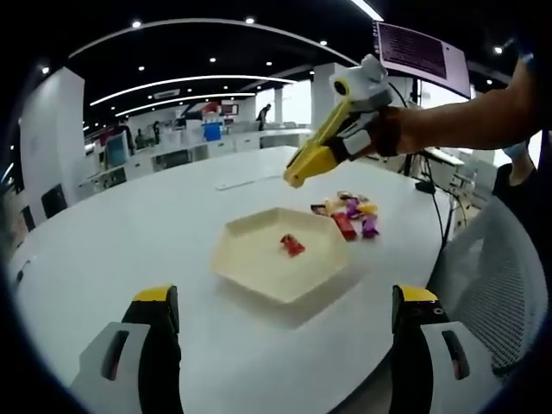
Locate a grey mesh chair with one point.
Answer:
[492,267]

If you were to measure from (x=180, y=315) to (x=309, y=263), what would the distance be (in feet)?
0.66

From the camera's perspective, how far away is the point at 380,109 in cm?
18.8

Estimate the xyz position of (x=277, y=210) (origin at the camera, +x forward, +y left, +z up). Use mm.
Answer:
(368, 13, -1)

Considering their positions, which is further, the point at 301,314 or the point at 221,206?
the point at 221,206

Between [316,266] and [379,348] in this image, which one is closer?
[379,348]

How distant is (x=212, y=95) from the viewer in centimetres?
540.4

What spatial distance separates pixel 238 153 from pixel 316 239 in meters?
0.97

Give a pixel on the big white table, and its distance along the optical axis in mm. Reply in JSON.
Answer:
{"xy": [129, 233], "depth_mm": 333}

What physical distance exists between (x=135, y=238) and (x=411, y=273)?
0.56 meters

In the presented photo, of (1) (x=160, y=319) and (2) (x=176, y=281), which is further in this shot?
(2) (x=176, y=281)

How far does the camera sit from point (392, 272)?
0.24m

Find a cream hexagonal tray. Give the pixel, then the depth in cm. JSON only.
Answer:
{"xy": [280, 254], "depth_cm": 28.7}

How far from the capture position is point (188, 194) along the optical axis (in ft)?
1.77

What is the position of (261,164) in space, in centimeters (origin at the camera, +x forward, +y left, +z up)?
(84.3, 10.4, 21.5)

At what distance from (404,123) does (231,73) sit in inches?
240.85

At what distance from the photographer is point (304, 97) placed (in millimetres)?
4915

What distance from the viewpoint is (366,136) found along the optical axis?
189mm

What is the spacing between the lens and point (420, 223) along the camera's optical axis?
358 millimetres

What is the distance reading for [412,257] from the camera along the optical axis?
0.864 feet
